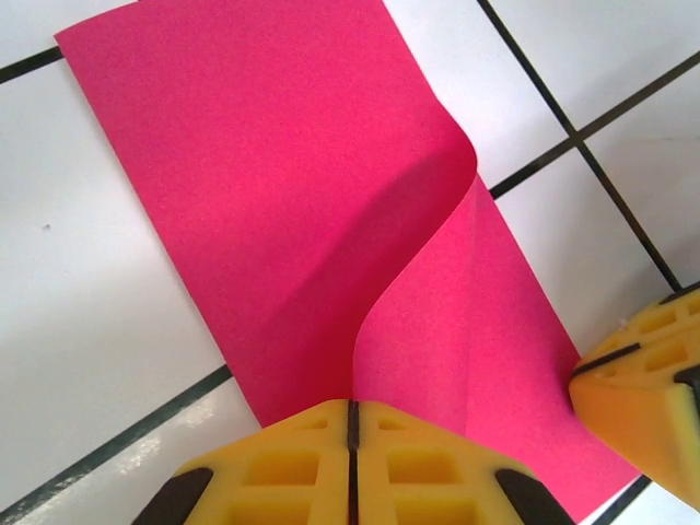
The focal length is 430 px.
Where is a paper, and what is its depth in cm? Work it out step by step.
Position in the image: (346, 256)
Edges: (212, 332), (485, 189)
Apparent span = sqrt((485 - 212)**2 + (332 - 189)**2) = 308 px
Real span ~ 9.3 cm
Distance = focal length * real span / apparent span = 430 * 9.3 / 308 = 13.0 cm
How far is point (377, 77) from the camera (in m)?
0.14
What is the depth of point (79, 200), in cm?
11.5
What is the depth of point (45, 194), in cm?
11.3
